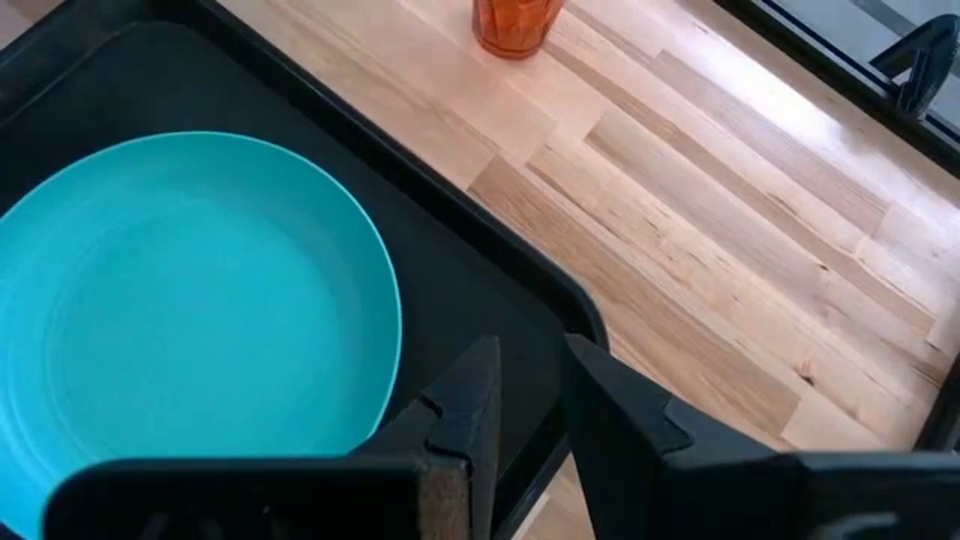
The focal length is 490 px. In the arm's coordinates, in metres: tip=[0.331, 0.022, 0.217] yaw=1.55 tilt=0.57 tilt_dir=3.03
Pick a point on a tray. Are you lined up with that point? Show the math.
Tray: pixel (128, 68)
Going straight down, the gripper lands at: (485, 367)
Error right in the picture ≈ -0.258 m
Error up in the picture ≈ 0.211 m
Picture right, in the arm's axes = (cos(yaw), sin(yaw)) = (cos(1.55), sin(1.55)) = (0.021, 1.000)
Picture up, in the arm's axes = (-sin(yaw), cos(yaw)) = (-1.000, 0.021)
Move = error right · picture right + error up · picture up = -0.258 · (0.021, 1.000) + 0.211 · (-1.000, 0.021) = (-0.216, -0.254) m
New position = tip + move = (0.331, 0.022) + (-0.216, -0.254) = (0.115, -0.232) m
Length of the move = √((-0.216)² + (-0.254)²) = 0.333 m
Lined up (within 0.02 m)? 0.333 ≥ 0.02, so no
